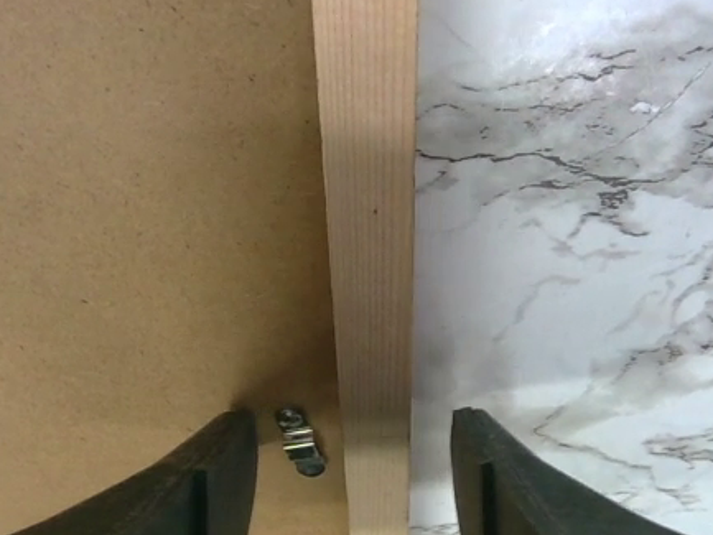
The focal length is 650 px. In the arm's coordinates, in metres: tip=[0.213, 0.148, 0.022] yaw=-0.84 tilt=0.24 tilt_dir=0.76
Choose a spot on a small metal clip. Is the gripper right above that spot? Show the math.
Small metal clip: at (300, 440)
Going straight down, the gripper lands at: (353, 426)
Error right in the picture ~ -0.014 m
Error up in the picture ~ -0.013 m
Picture right, in the arm's axes = (cos(yaw), sin(yaw)) = (cos(-0.84), sin(-0.84)) = (0.667, -0.745)
Picture up, in the arm's axes = (-sin(yaw), cos(yaw)) = (0.745, 0.667)
Move = error right * picture right + error up * picture up = -0.014 * (0.667, -0.745) + (-0.013) * (0.745, 0.667) = (-0.019, 0.002) m
New position = tip + move = (0.213, 0.148) + (-0.019, 0.002) = (0.194, 0.150) m
Length of the move = sqrt((-0.019)**2 + 0.002**2) = 0.019 m
Lined up (within 0.02 m)? 0.019 < 0.02, so yes
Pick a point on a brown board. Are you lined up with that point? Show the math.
Brown board: at (88, 239)
Going straight down, the gripper lands at: (353, 426)
Error right in the picture ~ -0.053 m
Error up in the picture ~ 0.043 m
Picture right, in the arm's axes = (cos(yaw), sin(yaw)) = (cos(-0.84), sin(-0.84)) = (0.667, -0.745)
Picture up, in the arm's axes = (-sin(yaw), cos(yaw)) = (0.745, 0.667)
Move = error right * picture right + error up * picture up = -0.053 * (0.667, -0.745) + 0.043 * (0.745, 0.667) = (-0.003, 0.068) m
New position = tip + move = (0.213, 0.148) + (-0.003, 0.068) = (0.210, 0.216) m
Length of the move = sqrt((-0.003)**2 + 0.068**2) = 0.068 m
Lined up (within 0.02 m)? 0.068 >= 0.02, so no
